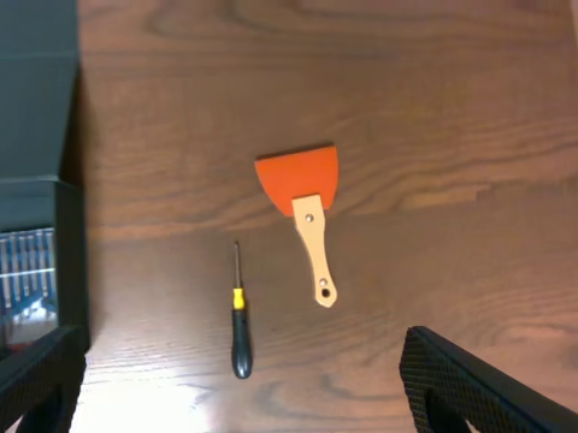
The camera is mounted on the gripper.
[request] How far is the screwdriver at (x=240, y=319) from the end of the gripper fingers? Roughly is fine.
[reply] Approx. 14 inches.
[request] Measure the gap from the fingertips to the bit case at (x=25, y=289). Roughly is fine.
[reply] Approx. 16 inches.
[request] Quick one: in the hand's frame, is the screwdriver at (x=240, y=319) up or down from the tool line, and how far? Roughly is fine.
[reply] Down: 9 inches.
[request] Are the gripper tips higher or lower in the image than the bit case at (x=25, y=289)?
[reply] Lower.
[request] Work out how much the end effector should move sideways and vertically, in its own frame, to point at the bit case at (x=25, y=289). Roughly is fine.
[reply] Left: 9 inches, then down: 7 inches.
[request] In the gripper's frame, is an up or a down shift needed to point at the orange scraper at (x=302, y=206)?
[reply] Down.
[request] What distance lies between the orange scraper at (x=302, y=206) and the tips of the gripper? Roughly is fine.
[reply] Approx. 14 inches.
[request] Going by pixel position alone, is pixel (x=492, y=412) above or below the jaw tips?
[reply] Below.
